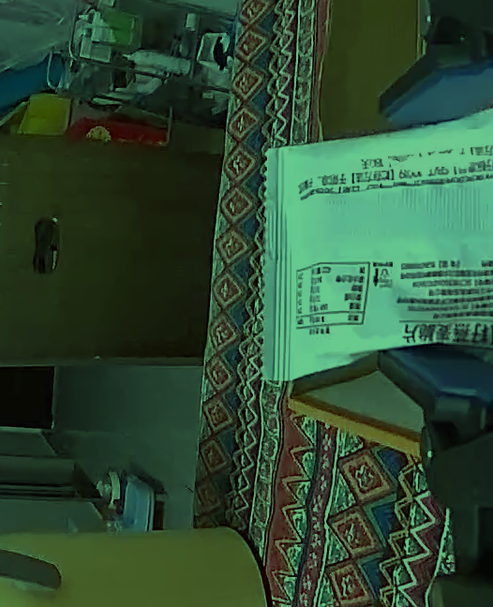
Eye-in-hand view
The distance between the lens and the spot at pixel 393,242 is six inches.
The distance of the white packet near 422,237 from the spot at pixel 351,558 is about twelve inches.
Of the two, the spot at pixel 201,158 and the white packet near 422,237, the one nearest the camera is the white packet near 422,237.
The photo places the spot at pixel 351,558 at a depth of sixteen inches.
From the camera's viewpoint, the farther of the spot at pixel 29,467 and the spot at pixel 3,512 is the spot at pixel 29,467.
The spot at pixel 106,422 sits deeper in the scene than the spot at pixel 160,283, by ninety-five inches.
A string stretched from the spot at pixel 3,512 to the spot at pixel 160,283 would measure ninety-four inches.
